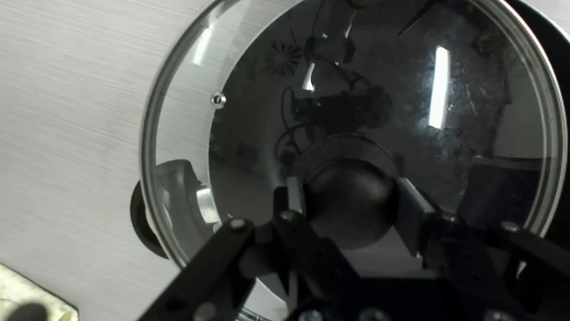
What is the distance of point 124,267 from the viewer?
42.8cm

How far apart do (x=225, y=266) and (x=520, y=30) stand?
0.685 ft

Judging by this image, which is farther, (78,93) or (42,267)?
(42,267)

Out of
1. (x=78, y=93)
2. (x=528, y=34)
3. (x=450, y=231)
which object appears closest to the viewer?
(x=450, y=231)

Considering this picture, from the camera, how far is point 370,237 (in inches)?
6.33

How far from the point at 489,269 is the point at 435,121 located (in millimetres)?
130

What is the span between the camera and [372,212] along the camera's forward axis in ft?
0.516

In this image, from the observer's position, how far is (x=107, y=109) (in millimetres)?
376

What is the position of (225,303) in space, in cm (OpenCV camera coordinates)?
(-1.8, 4.1, 9.4)

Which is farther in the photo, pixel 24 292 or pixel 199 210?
pixel 24 292

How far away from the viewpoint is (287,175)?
0.714 ft

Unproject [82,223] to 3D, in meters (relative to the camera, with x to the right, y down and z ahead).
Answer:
(-0.266, 0.080, 0.427)

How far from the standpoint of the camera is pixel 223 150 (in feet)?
0.730

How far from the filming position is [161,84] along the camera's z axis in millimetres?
209

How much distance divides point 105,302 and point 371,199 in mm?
449

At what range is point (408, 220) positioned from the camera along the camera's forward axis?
0.146 m

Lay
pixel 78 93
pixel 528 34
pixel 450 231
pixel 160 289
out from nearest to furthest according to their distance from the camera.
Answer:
pixel 450 231
pixel 528 34
pixel 78 93
pixel 160 289

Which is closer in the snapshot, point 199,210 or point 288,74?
point 288,74

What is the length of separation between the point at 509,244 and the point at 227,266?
3.74 inches

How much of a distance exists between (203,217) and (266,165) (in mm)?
61

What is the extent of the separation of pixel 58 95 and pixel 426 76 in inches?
15.89

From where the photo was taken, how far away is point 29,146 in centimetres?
41.7

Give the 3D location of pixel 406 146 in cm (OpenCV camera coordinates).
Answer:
(7.7, -1.0, 20.8)
